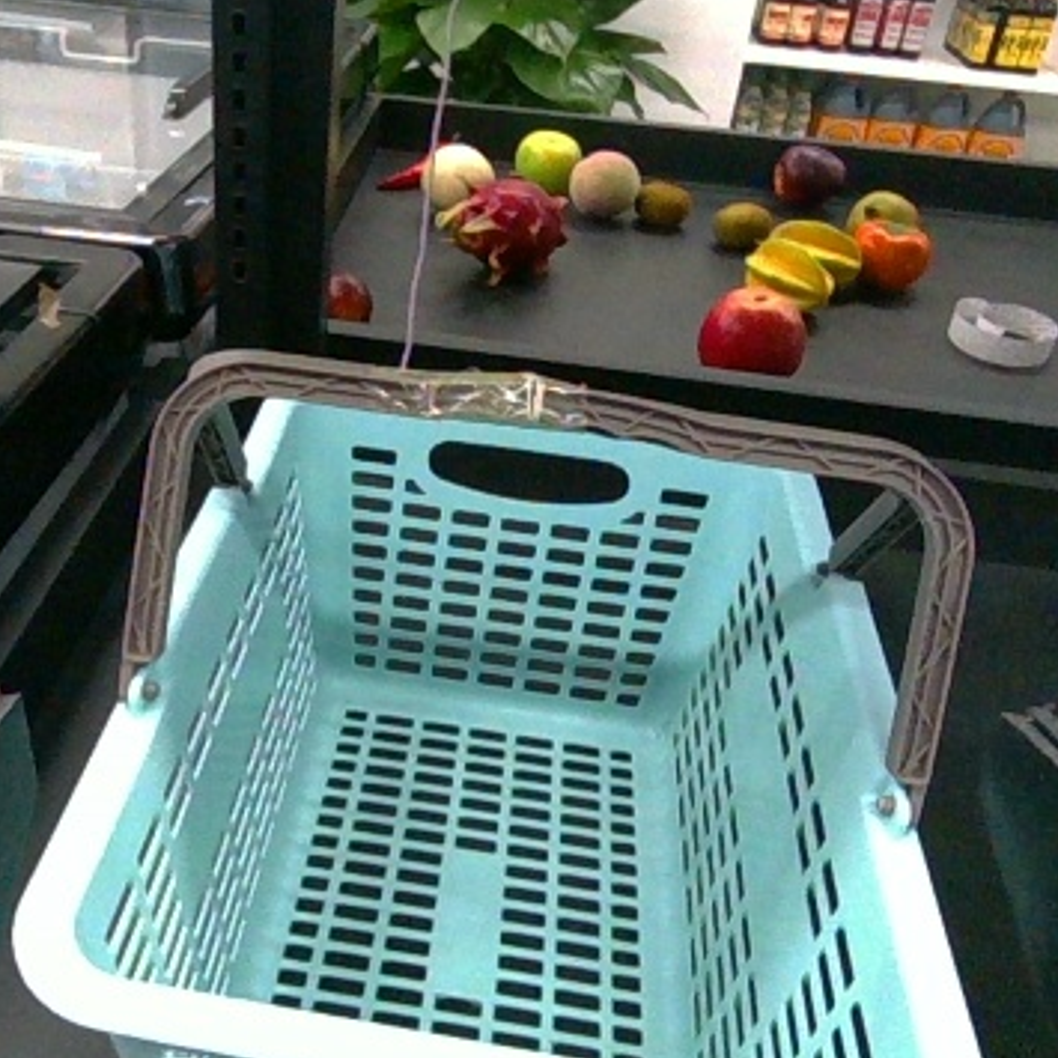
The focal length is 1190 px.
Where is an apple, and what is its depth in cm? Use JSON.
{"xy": [755, 326], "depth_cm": 110.8}
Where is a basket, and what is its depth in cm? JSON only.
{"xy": [484, 871], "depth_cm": 63.3}
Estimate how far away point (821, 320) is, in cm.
128.6
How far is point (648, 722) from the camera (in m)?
0.721
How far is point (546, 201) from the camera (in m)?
1.300
